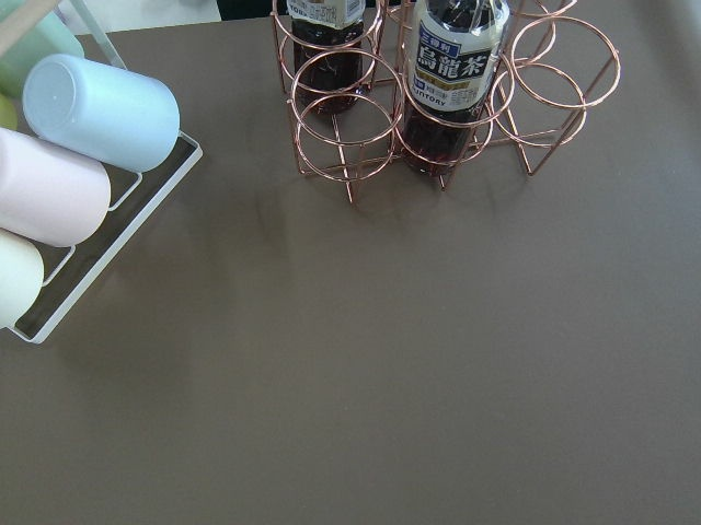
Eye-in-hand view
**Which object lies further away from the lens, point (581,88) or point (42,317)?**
point (581,88)

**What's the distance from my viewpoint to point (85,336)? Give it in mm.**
437 millimetres

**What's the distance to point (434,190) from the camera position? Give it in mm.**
489 millimetres

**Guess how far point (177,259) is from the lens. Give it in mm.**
460 millimetres

